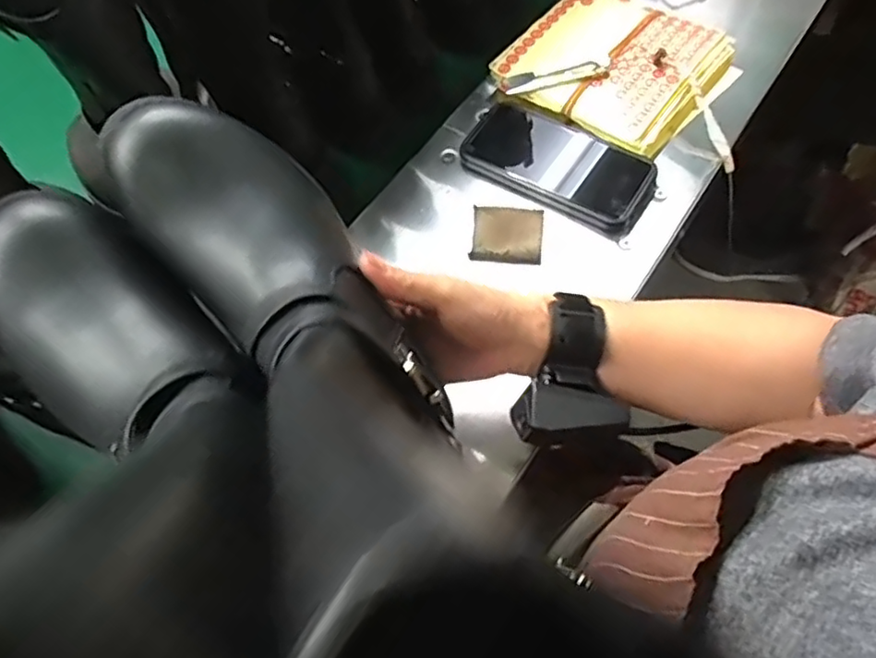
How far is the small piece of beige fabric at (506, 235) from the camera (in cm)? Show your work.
Opposite edges: (472, 235), (543, 235)
True span ≈ 6.0 cm
Span in the image = 543 − 472 = 71 px
Focal length ≈ 640 px
Distance from the camera = focal length × true span / span in the image = 640 × 6.0 / 71 = 54.1 cm
